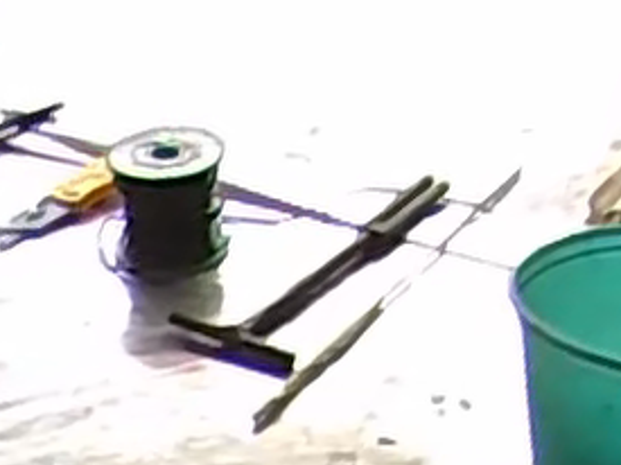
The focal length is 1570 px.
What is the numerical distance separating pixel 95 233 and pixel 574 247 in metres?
0.348

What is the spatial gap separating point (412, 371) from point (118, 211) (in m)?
0.246

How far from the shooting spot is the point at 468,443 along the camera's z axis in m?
0.776

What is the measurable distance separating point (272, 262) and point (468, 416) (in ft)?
0.762

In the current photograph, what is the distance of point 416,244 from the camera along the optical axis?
973 millimetres

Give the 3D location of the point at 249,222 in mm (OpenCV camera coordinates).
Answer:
(-39, -7, 1019)

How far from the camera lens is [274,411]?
797mm

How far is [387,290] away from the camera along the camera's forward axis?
93.6cm

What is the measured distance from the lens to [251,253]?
3.262ft

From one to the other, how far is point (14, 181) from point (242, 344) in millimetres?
322

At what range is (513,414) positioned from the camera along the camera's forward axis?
792 millimetres

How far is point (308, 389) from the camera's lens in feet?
2.668

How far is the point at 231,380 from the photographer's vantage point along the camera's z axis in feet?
2.716

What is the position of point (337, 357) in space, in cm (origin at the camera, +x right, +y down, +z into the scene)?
(1.4, 6.7, 84.9)

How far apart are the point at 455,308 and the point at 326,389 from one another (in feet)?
0.335

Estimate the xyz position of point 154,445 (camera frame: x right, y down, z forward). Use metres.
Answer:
(-0.078, 0.108, 0.788)

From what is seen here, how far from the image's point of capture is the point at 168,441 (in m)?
0.787
